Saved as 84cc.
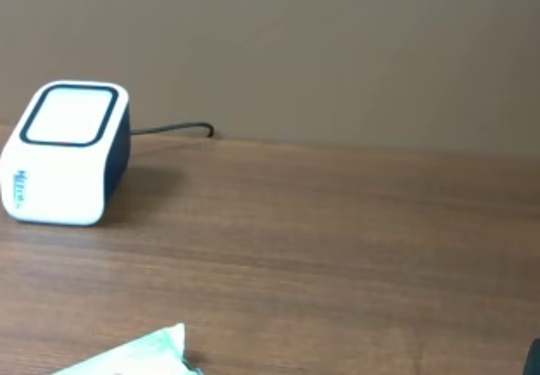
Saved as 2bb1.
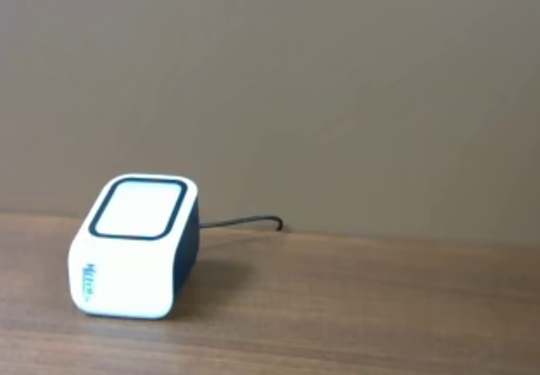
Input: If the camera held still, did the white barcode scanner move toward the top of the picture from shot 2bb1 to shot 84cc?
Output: yes
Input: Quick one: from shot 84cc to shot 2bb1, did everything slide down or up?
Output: down
